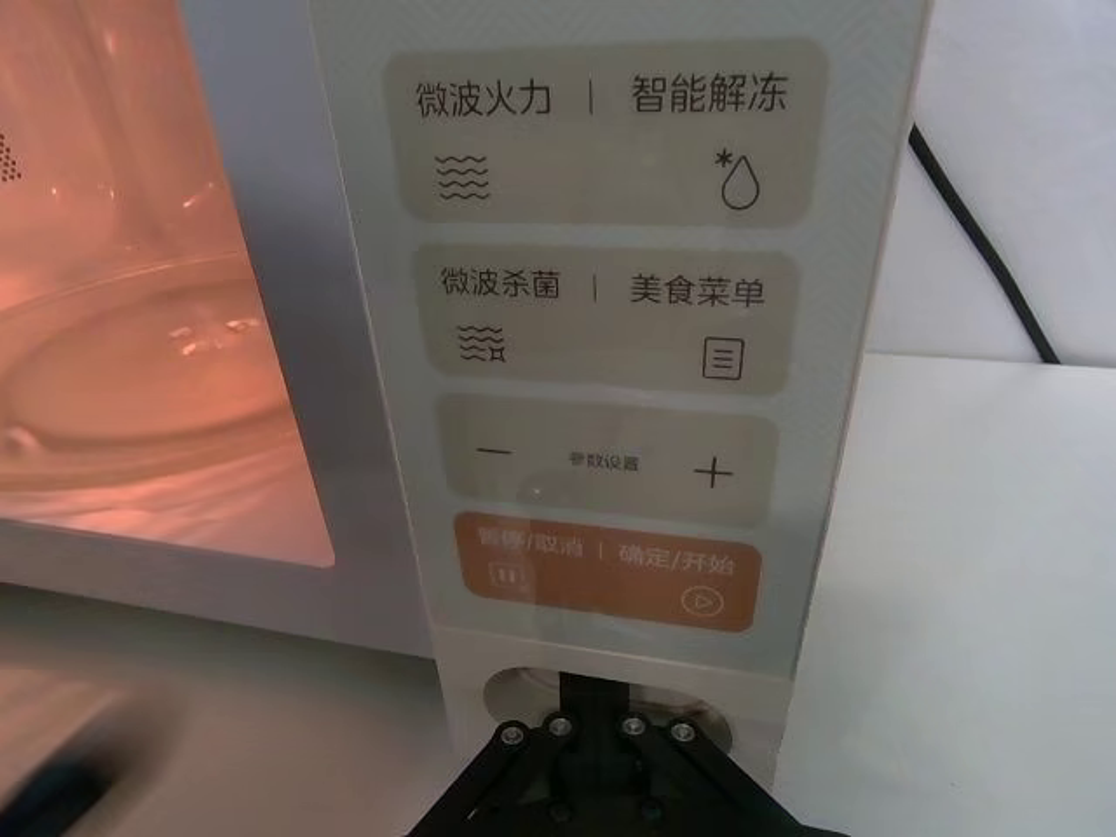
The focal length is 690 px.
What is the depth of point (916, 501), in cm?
29.1
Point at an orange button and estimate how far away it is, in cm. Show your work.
Location: (649, 576)
Edges: (458, 553), (758, 590)
Span in the image = sqrt((758 - 458)**2 + (590 - 553)**2) = 302 px
Physical span ~ 5.9 cm
Depth = focal length * physical span / span in the image = 690 * 5.9 / 302 = 13.5 cm
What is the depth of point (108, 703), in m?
0.220
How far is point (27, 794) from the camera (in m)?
0.196
